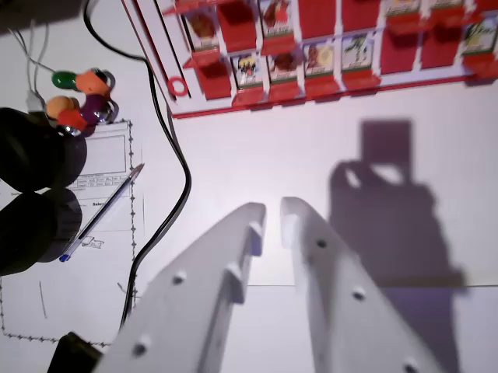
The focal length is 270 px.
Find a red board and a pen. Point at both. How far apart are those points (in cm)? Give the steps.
Red board: at (317, 13), depth ≈ 20.6 cm
Pen: at (73, 245), depth ≈ 30.0 cm
Difference in the image plane ≈ 31.8 cm
Depth difference = 30.0 - 20.6 = 9.4 cm
Straight-line distance = sqrt(difference in the image plane^2 + depth difference^2) = sqrt(31.8^2 + 9.4^2) = 33.2 cm
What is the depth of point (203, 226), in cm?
27.0
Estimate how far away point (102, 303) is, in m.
0.290
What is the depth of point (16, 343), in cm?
31.0
